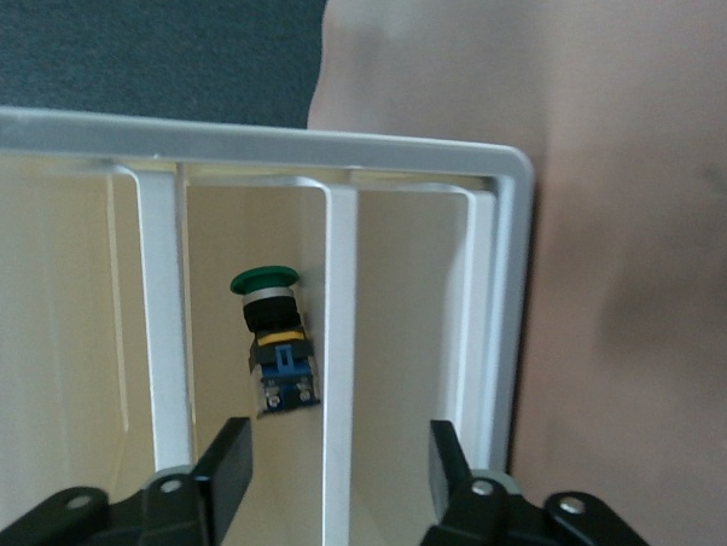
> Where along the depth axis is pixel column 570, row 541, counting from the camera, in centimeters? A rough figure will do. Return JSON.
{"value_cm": 9}
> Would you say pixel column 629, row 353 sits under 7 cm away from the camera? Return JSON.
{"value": false}
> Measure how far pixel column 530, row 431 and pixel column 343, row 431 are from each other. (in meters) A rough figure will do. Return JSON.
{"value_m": 0.09}
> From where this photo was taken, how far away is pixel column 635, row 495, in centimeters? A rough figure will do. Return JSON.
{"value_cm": 16}
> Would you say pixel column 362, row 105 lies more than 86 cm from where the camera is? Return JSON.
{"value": false}
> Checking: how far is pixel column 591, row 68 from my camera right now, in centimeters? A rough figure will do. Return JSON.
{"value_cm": 18}
